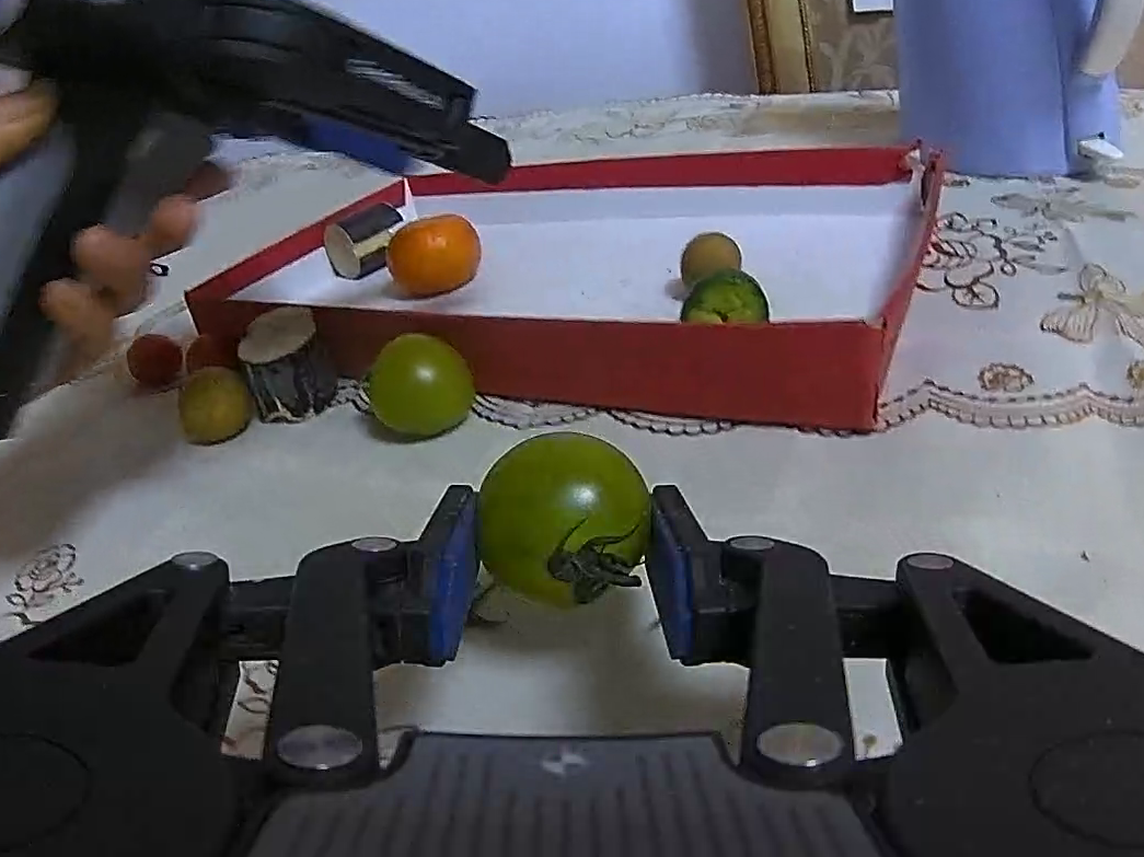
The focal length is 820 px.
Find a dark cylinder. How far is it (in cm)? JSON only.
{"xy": [366, 241], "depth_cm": 43.1}
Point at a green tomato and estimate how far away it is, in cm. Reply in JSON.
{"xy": [566, 518], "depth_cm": 12.9}
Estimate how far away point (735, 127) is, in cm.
62.6
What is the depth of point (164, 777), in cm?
4.9
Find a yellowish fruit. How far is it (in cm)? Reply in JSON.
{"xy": [216, 405], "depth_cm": 28.8}
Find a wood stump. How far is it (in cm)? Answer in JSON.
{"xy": [289, 365], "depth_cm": 29.3}
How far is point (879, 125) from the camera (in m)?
0.565
